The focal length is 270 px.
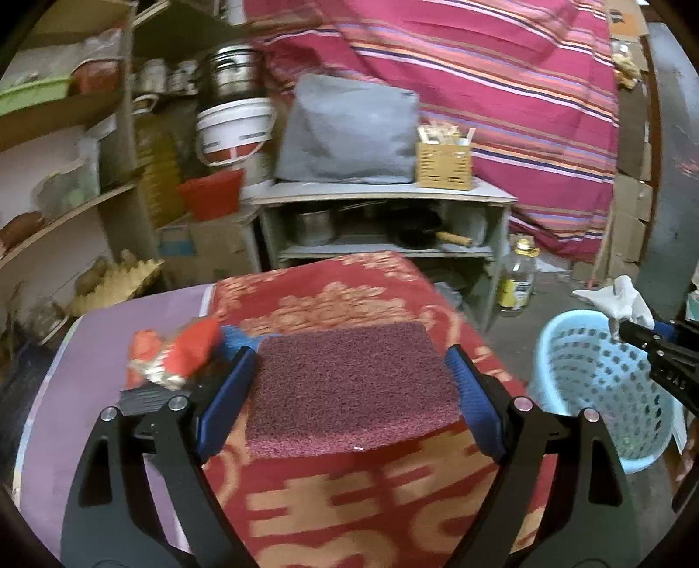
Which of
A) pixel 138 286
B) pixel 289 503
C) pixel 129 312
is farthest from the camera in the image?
pixel 138 286

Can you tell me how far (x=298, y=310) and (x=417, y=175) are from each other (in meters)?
0.547

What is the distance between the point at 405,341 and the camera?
0.118 m

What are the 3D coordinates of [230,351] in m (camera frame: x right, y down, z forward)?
(-0.131, 0.080, 0.269)

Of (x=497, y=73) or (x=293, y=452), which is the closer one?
(x=293, y=452)

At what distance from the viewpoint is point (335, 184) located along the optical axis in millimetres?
820

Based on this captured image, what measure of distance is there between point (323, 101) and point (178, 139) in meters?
0.623

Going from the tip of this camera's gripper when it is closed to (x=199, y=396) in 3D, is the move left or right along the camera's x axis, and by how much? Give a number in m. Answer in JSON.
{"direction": "left", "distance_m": 0.049}

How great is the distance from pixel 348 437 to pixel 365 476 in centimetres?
13.7

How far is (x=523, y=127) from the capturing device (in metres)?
0.822

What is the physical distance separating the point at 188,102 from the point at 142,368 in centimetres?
113.1

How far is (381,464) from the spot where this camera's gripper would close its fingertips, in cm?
12.6

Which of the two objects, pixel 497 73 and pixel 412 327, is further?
pixel 497 73

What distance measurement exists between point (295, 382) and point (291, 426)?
0.82 inches

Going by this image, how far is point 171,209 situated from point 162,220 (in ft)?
0.250

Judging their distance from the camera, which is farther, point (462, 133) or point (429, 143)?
point (462, 133)

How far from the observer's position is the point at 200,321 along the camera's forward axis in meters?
0.255

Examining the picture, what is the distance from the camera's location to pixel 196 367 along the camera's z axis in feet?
0.698

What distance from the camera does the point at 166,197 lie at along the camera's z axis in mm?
766

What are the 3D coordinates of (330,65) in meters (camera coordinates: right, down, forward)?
(-0.073, -0.805, 0.786)

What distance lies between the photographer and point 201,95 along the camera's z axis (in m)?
0.698

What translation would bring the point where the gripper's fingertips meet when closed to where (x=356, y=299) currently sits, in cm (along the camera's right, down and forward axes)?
(1.0, -0.5, 24.8)

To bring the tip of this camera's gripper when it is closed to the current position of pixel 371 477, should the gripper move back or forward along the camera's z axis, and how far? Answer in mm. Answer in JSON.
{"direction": "forward", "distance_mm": 38}

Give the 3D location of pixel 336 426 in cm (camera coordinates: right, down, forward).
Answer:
(-0.4, 5.0, 8.2)

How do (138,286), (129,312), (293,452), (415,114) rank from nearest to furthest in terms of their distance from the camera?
1. (293,452)
2. (129,312)
3. (138,286)
4. (415,114)

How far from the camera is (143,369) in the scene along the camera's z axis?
188 millimetres

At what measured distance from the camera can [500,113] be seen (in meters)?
0.810
